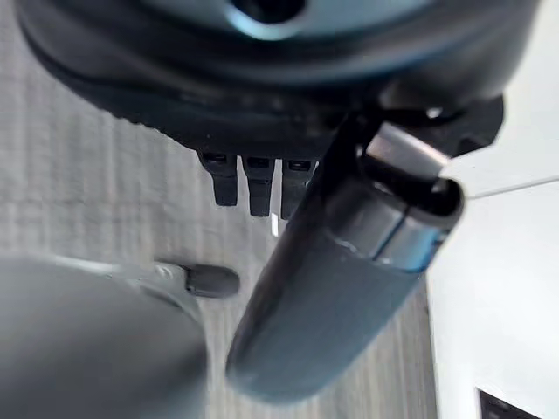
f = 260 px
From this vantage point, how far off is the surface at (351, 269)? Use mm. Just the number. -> 51
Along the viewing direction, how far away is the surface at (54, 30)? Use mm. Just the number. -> 42
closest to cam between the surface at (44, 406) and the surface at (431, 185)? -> surface at (431, 185)
